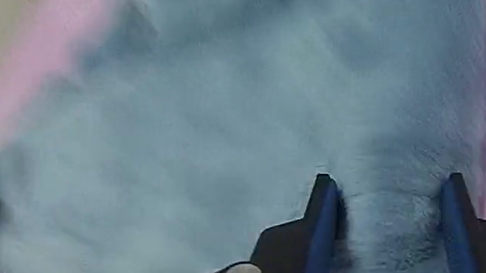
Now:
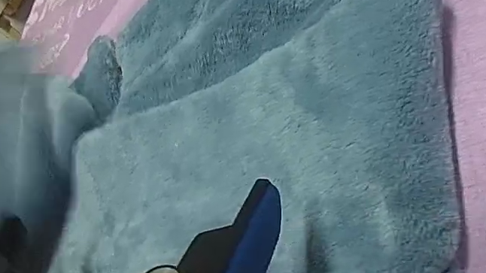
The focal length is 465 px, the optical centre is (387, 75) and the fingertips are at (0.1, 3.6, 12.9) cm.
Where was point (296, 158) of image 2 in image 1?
[332, 119]
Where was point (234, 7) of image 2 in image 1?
out of view
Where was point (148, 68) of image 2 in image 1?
[182, 26]
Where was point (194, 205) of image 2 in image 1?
[220, 163]
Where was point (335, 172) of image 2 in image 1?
[371, 135]
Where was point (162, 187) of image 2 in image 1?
[188, 143]
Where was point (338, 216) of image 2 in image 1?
[372, 178]
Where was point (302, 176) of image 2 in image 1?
[337, 137]
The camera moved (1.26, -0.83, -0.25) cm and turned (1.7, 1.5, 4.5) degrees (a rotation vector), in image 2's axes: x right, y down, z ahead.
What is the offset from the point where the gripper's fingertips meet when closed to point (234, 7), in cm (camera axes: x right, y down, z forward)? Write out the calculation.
In image 1: out of view, so can't triangulate
Depth by eye ≈ 21.8 cm
Right of the camera ≈ -7.5 cm
Down from the camera ≈ -3.4 cm
Offset = (right, down, depth) - fingertips = (-7.5, -3.4, 21.8) - (0.1, 3.6, 12.9) = (-7.6, -7.0, 8.9) cm
Would closing now pinch that exact spot? no
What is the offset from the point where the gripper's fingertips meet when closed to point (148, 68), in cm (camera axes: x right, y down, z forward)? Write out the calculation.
In image 1: (182, 26)
Lens distortion: too large to triangulate
Depth by eye ≈ 22.1 cm
Right of the camera ≈ -12.5 cm
Down from the camera ≈ -0.4 cm
Offset = (right, down, depth) - fingertips = (-12.5, -0.4, 22.1) - (0.1, 3.6, 12.9) = (-12.6, -4.0, 9.2) cm
Would closing now pinch that exact spot? no
